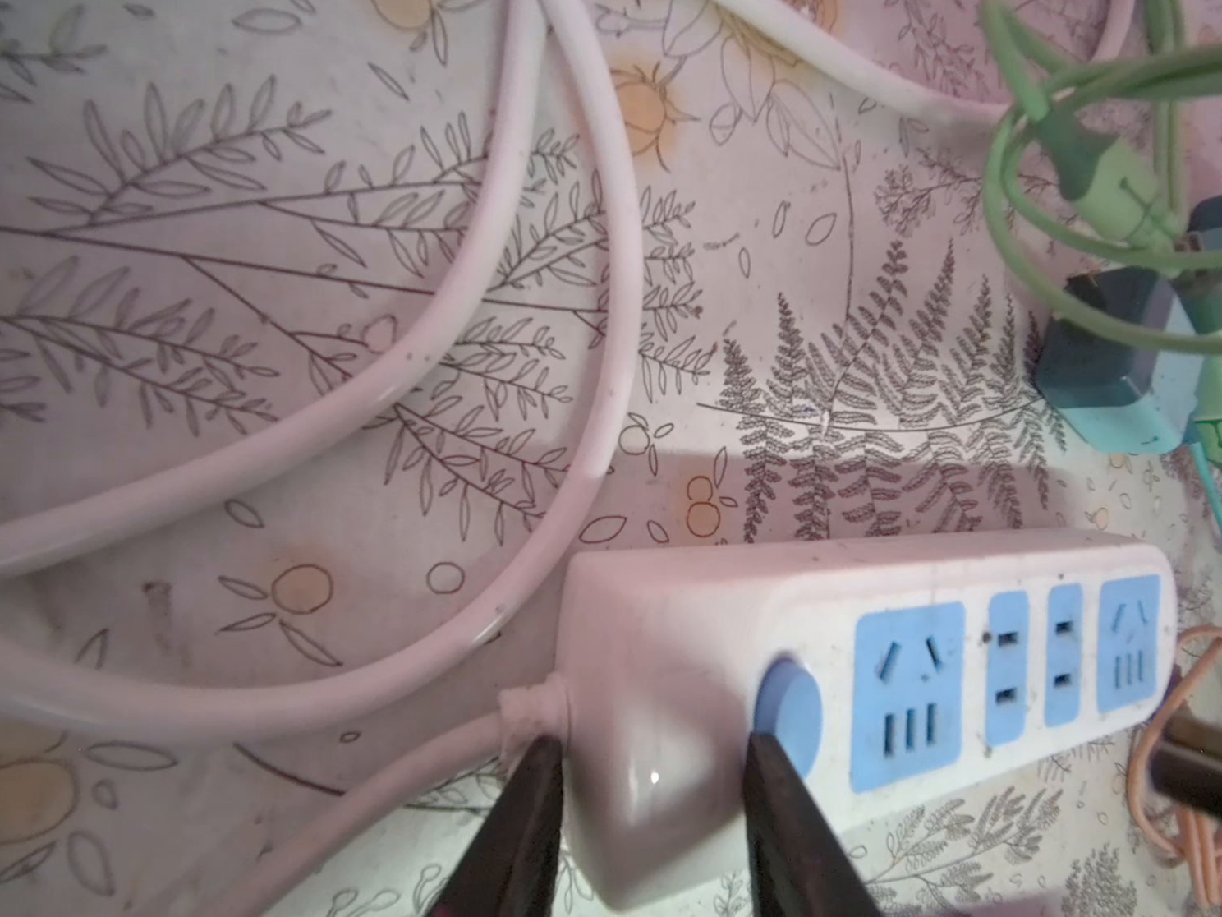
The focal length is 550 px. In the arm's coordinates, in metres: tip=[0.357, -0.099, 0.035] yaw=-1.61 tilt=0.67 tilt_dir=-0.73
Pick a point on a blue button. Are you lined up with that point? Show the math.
Blue button: at (787, 711)
Spot straight below the gripper: (661, 754)
Error right in the image ≈ 0.015 m
Error up in the image ≈ 0.010 m
Image right, in the arm's axes = (cos(yaw), sin(yaw)) = (cos(-1.61), sin(-1.61)) = (-0.039, -0.999)
Image up, in the arm's axes = (-sin(yaw), cos(yaw)) = (0.999, -0.039)
Move = error right × image right + error up × image up = 0.015 × (-0.039, -0.999) + 0.010 × (0.999, -0.039) = (0.009, -0.015) m
New position = tip + move = (0.357, -0.099) + (0.009, -0.015) = (0.366, -0.114) m
Length of the move = √(0.009² + (-0.015)²) = 0.017 m
Lined up (within 0.02 m)? 0.017 < 0.02, so yes
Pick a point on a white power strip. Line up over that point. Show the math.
White power strip: at (661, 615)
Spot straight below the gripper: (661, 754)
Error right in the image ≈ -0.006 m
Error up in the image ≈ 0.026 m
Image right, in the arm's axes = (cos(yaw), sin(yaw)) = (cos(-1.61), sin(-1.61)) = (-0.039, -0.999)
Image up, in the arm's axes = (-sin(yaw), cos(yaw)) = (0.999, -0.039)
Move = error right × image right + error up × image up = -0.006 × (-0.039, -0.999) + 0.026 × (0.999, -0.039) = (0.026, 0.005) m
New position = tip + move = (0.357, -0.099) + (0.026, 0.005) = (0.383, -0.094) m
Length of the move = √(0.026² + 0.005²) = 0.026 m
Lined up to begin with (within 0.02 m)? 0.026 ≥ 0.02, so no
